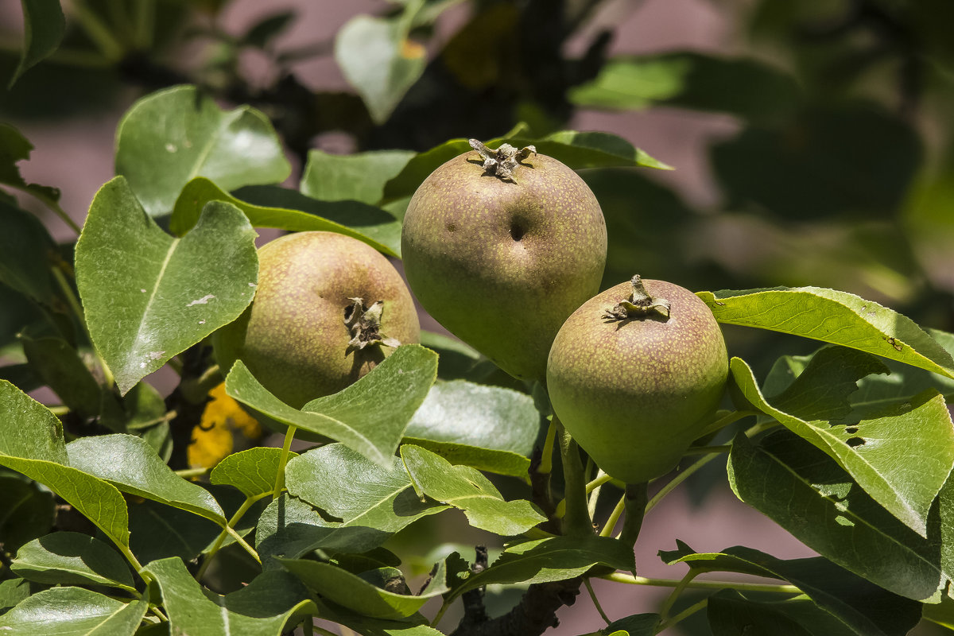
<question>Before the grasp: does the green pear located at 504,251 fit within a 90mm grip aperture?</question>
<answer>yes</answer>
<question>Give the true size of the dried calyx remnant located at 502,158 along its longest axis.</question>
<answer>It's about 11mm long.</answer>
<question>what's the real distance the green pear located at 504,251 to the dried calyx remnant located at 502,158</question>
<answer>approx 18mm</answer>
<question>how far away is the green pear located at 504,251 from the camera in this shot</question>
<answer>Looks like 242mm.</answer>
